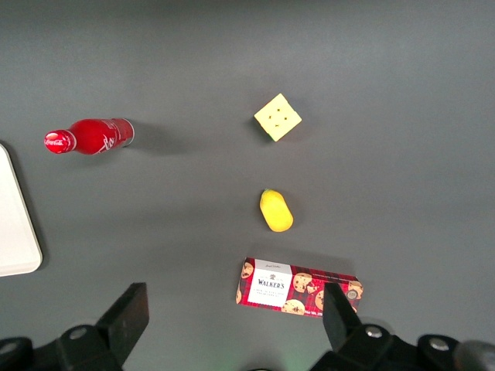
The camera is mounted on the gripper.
The left/right gap between the gripper fingers and the bottle measures 0.215 m to the left.
Measured from the fingertips, the puzzle cube @ (277, 117) is 0.376 m away.
The forward offset of the bottle from the gripper's fingertips along the tool axis is 0.273 m.
